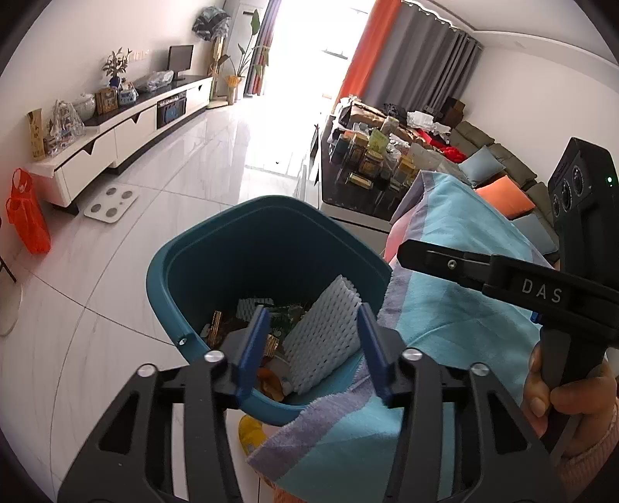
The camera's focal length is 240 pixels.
- Tell me how far into the scene the turquoise cloth at column 445, row 316 sits, measured from the camera. Measure in centimetres. Return JSON.
- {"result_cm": 14.0}
- Given the teal trash bin at column 217, row 248 and the bathroom scale at column 112, row 203, return the one farther from the camera. Return JSON.
- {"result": "bathroom scale"}
- What's the depth of the white TV cabinet at column 128, row 132 in this frame? Measure in centimetres. Return JSON.
- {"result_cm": 105.1}
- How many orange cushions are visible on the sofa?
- One
- In the actual world, the turquoise cloth at column 445, row 316 is how far from the white TV cabinet at column 128, row 132? Measure in centimetres. Return JSON.
- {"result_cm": 177.6}
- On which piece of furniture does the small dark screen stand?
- On the long white cabinet
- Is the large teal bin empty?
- No, it is not.
